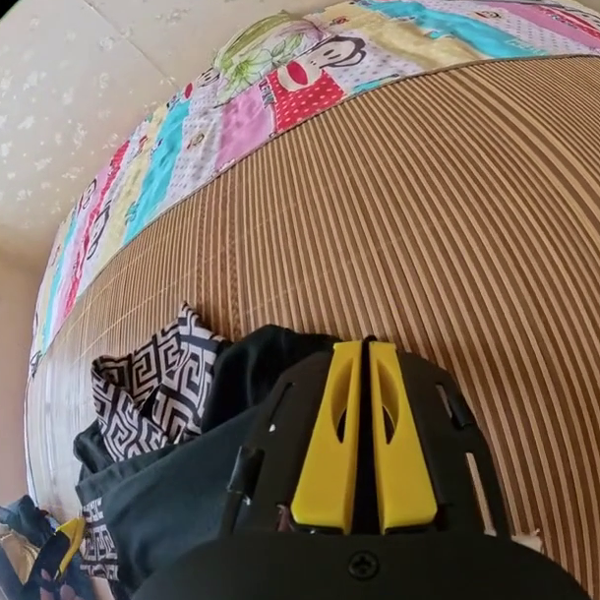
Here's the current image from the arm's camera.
how far away is the spot at (156, 347) from the camera in this shot
Use a full sentence.
The image puts the spot at (156, 347) at a depth of 278 mm.
how far away is the spot at (580, 467) from the camera in this shot
Use a full sentence.
The image puts the spot at (580, 467) at a depth of 74 mm.
how far away is the spot at (555, 368) from the camera in this shot
Use a full sentence.
The image puts the spot at (555, 368) at a depth of 104 mm.
how far away is the spot at (264, 250) from the camera in this shot
Use a full sentence.
The image puts the spot at (264, 250) at a depth of 252 mm.
how far away is the spot at (561, 499) from the camera in this shot
Use a full sentence.
The image puts the spot at (561, 499) at a depth of 74 mm.
